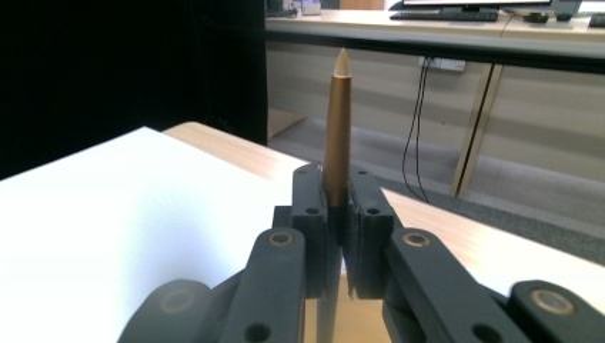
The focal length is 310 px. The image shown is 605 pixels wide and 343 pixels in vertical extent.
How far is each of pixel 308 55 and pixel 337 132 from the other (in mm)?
1609

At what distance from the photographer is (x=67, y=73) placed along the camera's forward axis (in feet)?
3.04

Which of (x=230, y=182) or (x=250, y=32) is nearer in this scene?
(x=230, y=182)

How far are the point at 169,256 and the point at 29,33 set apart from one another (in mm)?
905

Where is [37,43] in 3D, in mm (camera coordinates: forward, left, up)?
(843, 723, 347)

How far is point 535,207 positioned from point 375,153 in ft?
2.54

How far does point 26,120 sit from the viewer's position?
2.847ft

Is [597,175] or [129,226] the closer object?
[129,226]

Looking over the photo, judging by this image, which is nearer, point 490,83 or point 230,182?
point 230,182

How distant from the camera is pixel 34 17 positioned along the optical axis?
2.739 feet

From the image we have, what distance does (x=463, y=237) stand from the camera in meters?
0.35

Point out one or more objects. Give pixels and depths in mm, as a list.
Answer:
- thin handle (337, 129): 86 mm

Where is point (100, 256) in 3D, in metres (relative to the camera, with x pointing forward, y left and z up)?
(0.324, 0.212, -0.090)

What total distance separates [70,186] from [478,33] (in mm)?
1215

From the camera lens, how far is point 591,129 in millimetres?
1070

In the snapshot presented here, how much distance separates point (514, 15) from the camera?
1.33m

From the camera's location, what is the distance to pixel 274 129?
6.836 feet

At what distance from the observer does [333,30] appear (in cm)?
118.0
